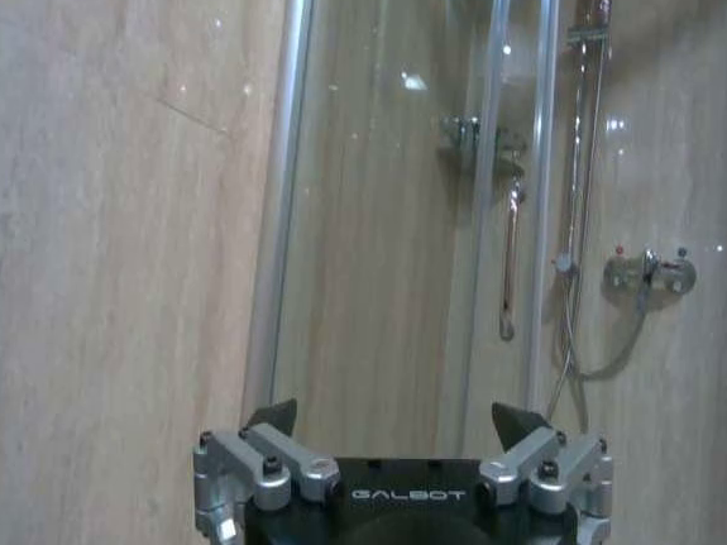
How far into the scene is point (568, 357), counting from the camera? 1.168 meters
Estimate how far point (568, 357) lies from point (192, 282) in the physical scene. 1.025 meters
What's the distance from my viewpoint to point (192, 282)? 0.619 meters
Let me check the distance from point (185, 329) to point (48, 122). 0.253 meters
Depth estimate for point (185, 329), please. 0.613 meters
